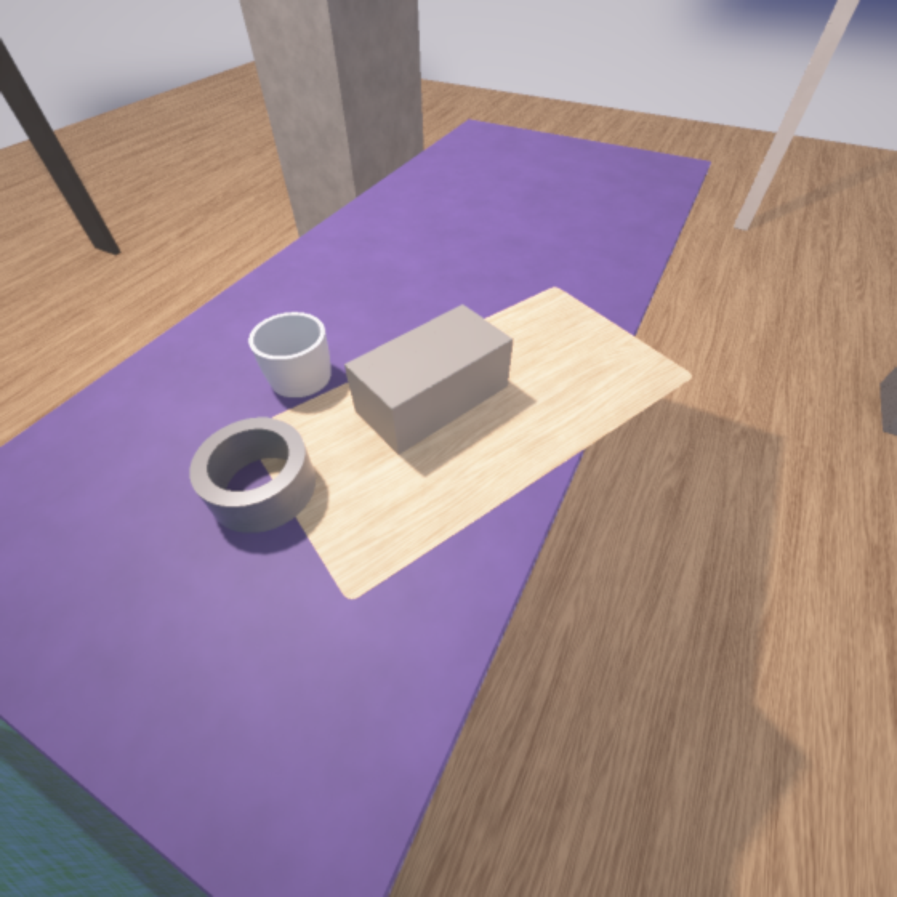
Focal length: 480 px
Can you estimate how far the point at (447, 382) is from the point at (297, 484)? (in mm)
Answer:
180
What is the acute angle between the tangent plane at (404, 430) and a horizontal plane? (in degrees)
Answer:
90
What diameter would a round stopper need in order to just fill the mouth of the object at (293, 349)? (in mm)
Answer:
76
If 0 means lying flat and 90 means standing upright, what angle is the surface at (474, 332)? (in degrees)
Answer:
0
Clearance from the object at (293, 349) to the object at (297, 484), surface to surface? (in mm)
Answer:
73
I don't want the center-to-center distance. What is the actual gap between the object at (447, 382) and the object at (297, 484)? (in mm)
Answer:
77
